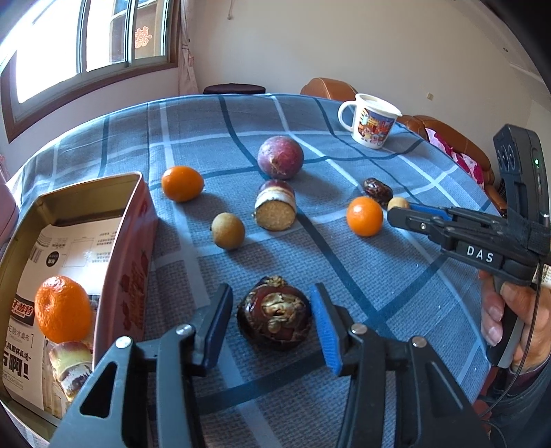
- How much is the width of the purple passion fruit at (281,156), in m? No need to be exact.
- 0.05 m
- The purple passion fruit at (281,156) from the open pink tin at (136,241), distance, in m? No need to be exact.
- 0.16 m
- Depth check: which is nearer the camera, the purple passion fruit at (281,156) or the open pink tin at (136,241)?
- The open pink tin
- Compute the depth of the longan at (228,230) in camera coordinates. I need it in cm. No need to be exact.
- 15 cm
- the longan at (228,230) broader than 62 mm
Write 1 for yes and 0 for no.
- 0
